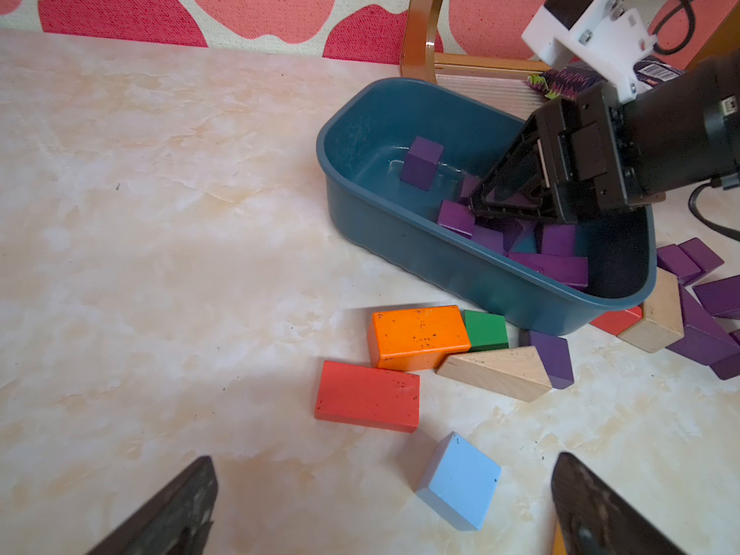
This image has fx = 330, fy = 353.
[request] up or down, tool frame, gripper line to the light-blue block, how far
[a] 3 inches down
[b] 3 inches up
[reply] a
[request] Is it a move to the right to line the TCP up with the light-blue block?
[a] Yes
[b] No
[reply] a
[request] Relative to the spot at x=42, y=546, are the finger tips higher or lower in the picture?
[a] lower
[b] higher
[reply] b
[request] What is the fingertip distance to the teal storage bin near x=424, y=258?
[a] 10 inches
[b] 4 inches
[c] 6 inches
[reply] c
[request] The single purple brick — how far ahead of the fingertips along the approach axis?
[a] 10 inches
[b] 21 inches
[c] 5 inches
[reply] c
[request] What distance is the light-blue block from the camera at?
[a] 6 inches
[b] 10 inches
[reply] a
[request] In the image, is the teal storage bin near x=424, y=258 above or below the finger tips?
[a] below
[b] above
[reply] b
